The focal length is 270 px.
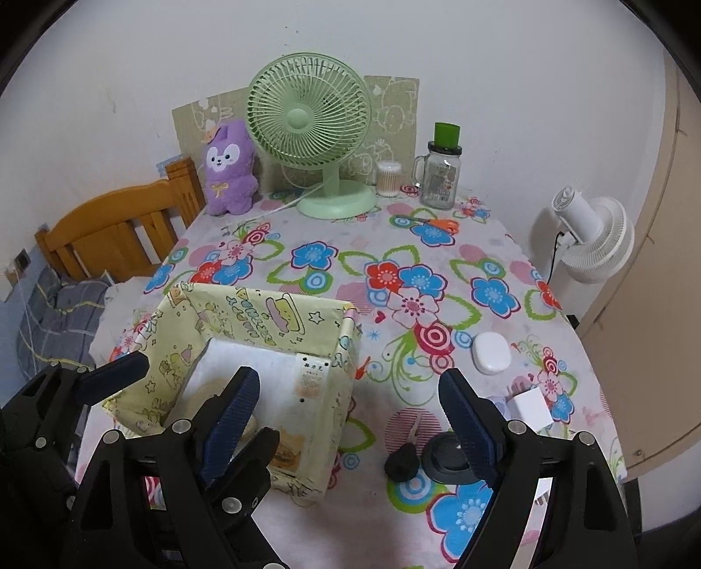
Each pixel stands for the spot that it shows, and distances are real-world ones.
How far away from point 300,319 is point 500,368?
0.221 metres

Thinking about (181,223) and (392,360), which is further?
(181,223)

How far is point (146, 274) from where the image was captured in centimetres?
74.2

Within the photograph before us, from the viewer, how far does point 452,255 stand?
419 millimetres

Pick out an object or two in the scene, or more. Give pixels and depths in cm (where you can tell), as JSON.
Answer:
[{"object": "glass mug jar", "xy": [440, 173]}, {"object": "yellow cartoon-print fabric box", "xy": [281, 315], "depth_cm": 24.3}, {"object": "purple plush", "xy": [230, 169], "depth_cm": 49.3}, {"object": "white oval case", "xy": [491, 352], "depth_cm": 27.0}, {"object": "green fan", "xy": [309, 127], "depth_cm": 35.0}, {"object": "white fan", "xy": [596, 239]}]

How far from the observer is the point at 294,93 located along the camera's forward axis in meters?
0.312

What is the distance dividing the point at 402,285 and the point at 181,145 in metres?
0.644

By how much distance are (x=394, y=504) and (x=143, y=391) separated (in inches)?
9.97

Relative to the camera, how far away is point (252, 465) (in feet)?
0.285

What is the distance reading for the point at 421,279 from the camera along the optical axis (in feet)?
1.254

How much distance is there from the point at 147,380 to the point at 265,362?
13.3 cm

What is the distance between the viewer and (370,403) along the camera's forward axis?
25.8 cm

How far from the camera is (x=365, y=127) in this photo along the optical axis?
0.363 m

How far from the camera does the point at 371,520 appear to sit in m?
0.175

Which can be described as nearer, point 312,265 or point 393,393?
point 393,393

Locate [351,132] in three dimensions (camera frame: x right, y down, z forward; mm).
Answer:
(5, -265, 368)

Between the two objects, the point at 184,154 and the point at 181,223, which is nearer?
the point at 184,154

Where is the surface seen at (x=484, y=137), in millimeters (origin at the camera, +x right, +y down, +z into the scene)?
(346, -414, 529)
